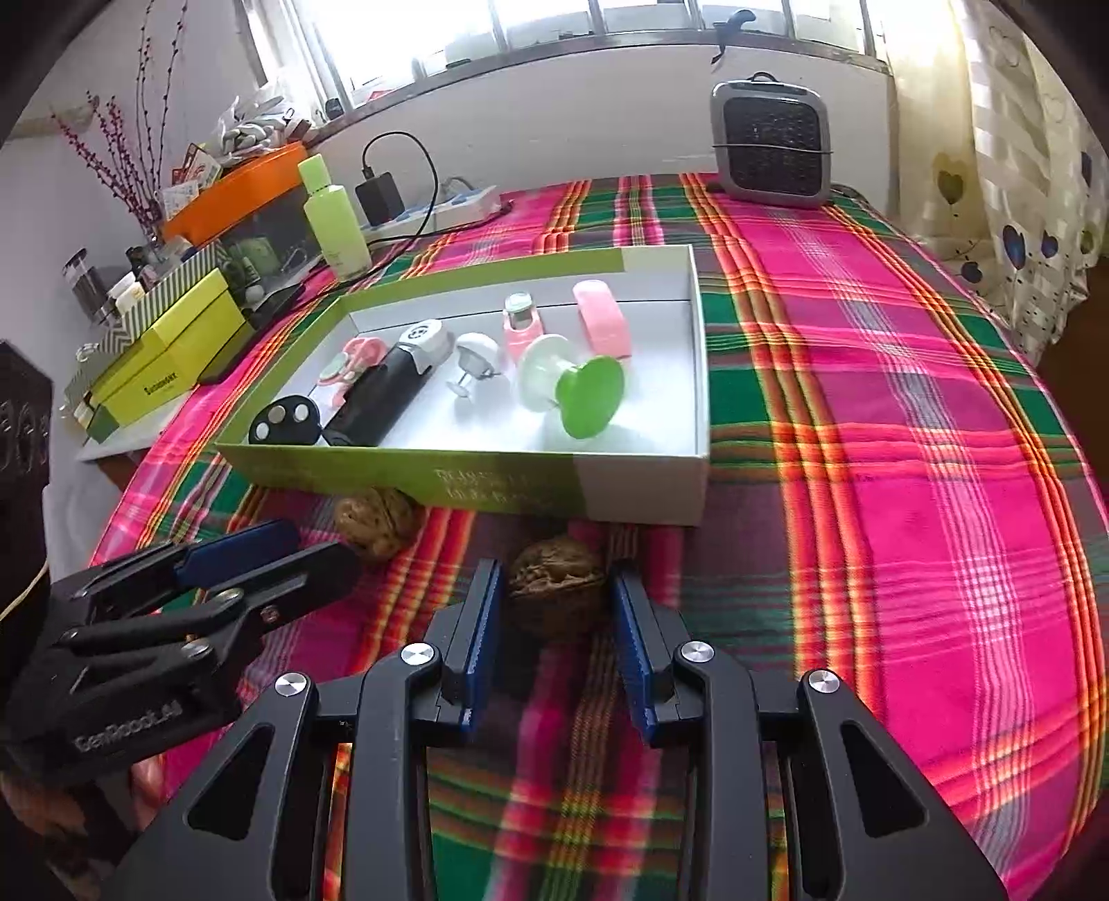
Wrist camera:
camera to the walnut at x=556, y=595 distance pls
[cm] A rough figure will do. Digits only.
11

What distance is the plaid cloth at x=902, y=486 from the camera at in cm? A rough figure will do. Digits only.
12

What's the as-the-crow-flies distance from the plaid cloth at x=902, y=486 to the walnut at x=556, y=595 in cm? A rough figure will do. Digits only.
13

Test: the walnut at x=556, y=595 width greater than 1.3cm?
Yes.

